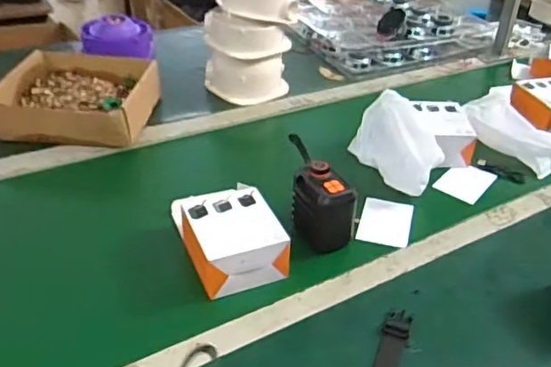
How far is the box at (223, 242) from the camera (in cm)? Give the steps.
Endpoints: (220, 190), (253, 289)
Physical size ≈ 12.7 cm
Apparent size = sqrt((253 - 220)^2 + (289 - 190)^2) = 104 px
Focal length ≈ 550 px
Distance from the camera = focal length * physical size / apparent size = 550 * 12.7 / 104 = 67.2 cm
